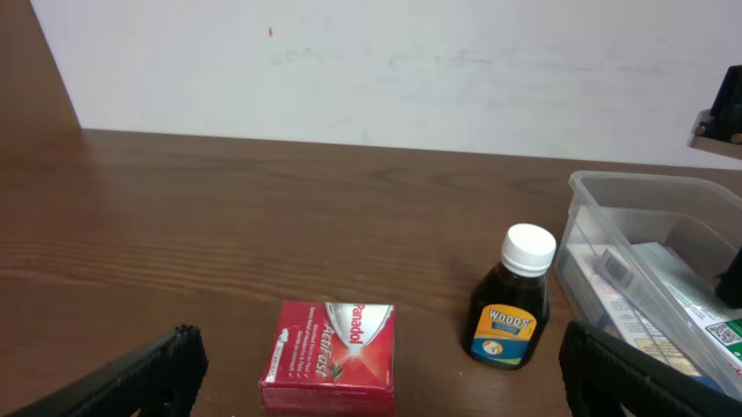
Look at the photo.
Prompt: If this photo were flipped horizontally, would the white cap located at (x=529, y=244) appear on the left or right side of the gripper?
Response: Left

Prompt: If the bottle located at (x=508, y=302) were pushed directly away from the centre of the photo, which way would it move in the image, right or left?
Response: Right

